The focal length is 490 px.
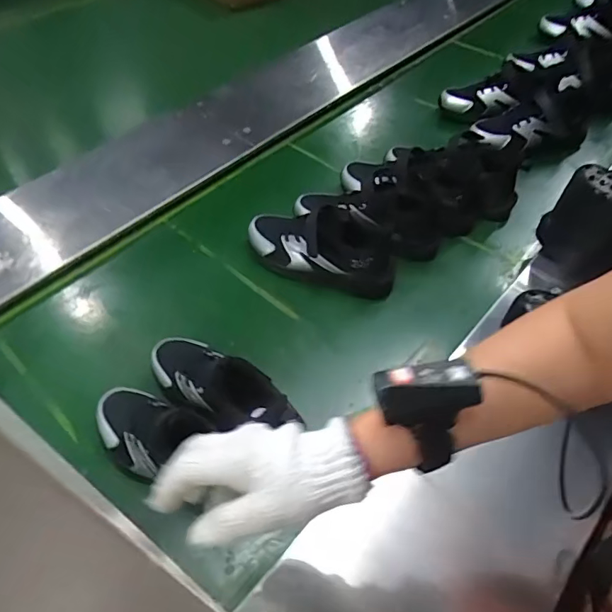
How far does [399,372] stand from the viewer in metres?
0.325

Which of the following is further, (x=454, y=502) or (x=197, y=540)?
(x=454, y=502)

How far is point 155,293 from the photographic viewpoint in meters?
0.792

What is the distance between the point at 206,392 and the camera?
58.8 cm

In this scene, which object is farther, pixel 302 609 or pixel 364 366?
pixel 364 366

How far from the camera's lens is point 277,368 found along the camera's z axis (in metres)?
0.716

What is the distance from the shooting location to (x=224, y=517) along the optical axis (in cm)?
33.1

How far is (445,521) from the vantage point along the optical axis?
1.920ft

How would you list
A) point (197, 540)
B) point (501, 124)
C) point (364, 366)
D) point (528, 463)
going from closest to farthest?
point (197, 540) → point (528, 463) → point (364, 366) → point (501, 124)

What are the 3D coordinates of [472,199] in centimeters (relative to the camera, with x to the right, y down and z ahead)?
(28.6, -18.4, 83.6)

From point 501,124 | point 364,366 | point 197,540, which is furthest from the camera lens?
point 501,124

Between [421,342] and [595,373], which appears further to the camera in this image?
[421,342]

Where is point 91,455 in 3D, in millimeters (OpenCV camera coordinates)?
(-281, 196, 636)

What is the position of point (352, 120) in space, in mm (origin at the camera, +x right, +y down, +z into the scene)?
(107, -429, 1120)

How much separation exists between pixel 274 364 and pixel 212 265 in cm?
21.4

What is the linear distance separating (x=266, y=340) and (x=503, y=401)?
44.7 cm

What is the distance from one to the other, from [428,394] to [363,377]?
0.390 m

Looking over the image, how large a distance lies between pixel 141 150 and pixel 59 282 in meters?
0.358

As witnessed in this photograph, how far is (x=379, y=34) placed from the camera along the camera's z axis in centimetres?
119.7

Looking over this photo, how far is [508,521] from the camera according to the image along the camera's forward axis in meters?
0.571

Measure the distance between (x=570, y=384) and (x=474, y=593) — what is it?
14.55 inches

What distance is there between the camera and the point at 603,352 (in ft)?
1.116

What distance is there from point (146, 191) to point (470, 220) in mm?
591
